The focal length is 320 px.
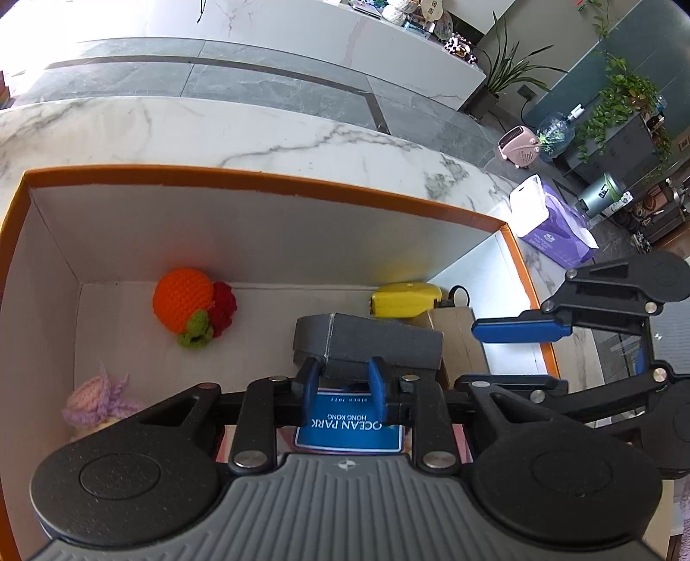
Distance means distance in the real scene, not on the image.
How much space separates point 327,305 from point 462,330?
4.09 inches

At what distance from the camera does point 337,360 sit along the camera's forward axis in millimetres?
164

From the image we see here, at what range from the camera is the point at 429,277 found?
0.277m

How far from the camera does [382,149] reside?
38.2 cm

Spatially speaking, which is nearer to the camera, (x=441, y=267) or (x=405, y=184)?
(x=441, y=267)

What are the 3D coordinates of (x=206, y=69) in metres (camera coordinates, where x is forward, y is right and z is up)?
(0.918, -0.522, 0.819)

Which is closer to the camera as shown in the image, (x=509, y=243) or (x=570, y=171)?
(x=509, y=243)

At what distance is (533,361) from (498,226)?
0.098m

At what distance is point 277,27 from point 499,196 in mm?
1255

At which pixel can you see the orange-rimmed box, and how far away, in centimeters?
[259, 186], 13.8 centimeters

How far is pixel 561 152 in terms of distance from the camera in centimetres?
195.4

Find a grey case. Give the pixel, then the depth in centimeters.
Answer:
(367,339), 17.1 centimeters

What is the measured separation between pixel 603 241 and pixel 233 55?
116.88 inches

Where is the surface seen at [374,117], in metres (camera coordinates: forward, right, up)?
(1.179, 0.119, 0.695)

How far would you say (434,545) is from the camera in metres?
0.037

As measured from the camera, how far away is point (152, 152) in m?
0.243

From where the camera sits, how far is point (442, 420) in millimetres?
75

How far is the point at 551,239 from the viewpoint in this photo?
423mm

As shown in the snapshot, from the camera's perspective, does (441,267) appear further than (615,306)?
Yes
